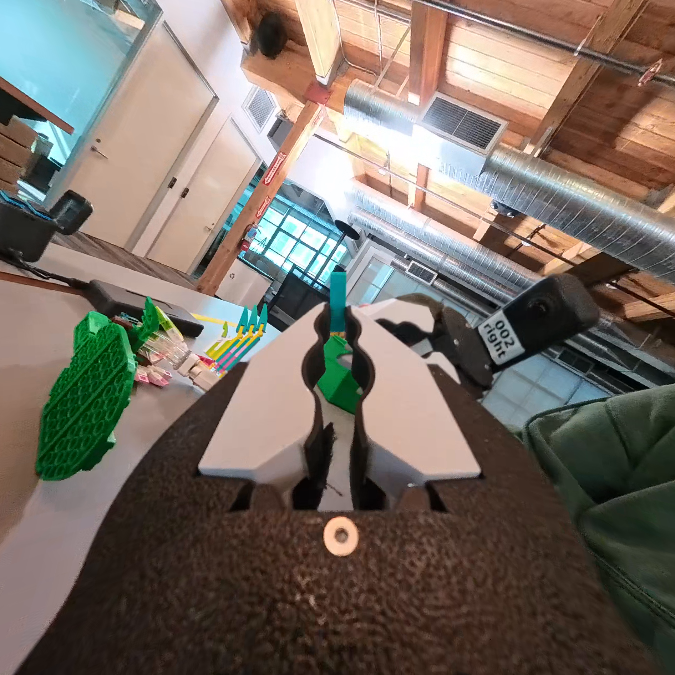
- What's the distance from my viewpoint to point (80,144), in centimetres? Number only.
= 297.7
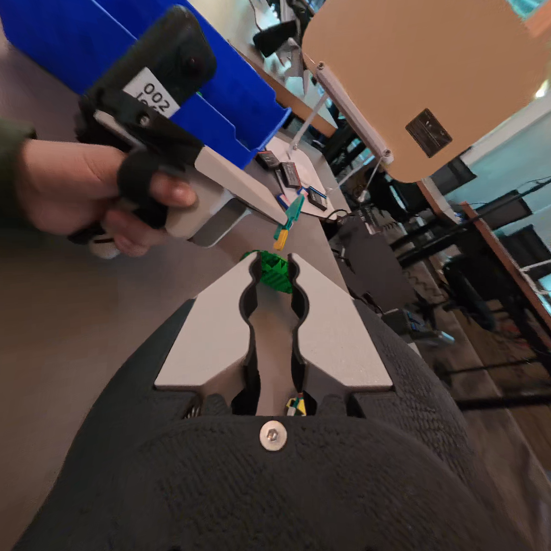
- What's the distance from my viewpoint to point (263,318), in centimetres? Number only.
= 28.6
